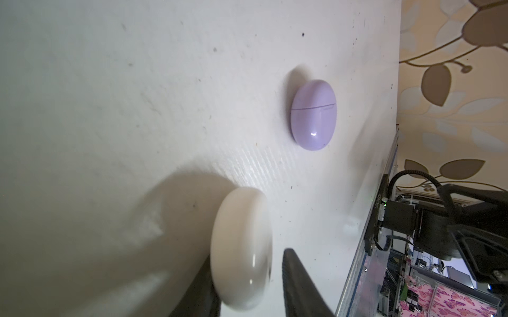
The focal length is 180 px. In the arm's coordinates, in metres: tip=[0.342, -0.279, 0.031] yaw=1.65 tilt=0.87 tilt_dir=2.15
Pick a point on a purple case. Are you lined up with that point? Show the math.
Purple case: at (314, 102)
Spot straight below the gripper: (235, 246)
Gap right in the picture ≈ 0.052 m
Gap up in the picture ≈ 0.082 m
Picture right, in the arm's axes = (cos(yaw), sin(yaw)) = (cos(1.65), sin(1.65)) = (-0.079, 0.997)
Picture up, in the arm's axes = (-sin(yaw), cos(yaw)) = (-0.997, -0.079)
Move = gap right × picture right + gap up × picture up = 0.052 × (-0.079, 0.997) + 0.082 × (-0.997, -0.079) = (-0.086, 0.045) m
Goal = tip + move = (0.342, -0.279) + (-0.086, 0.045) = (0.256, -0.234) m
Length of the move = √((-0.086)² + 0.045²) = 0.097 m
Lined up (within 0.02 m)? 0.097 ≥ 0.02, so no
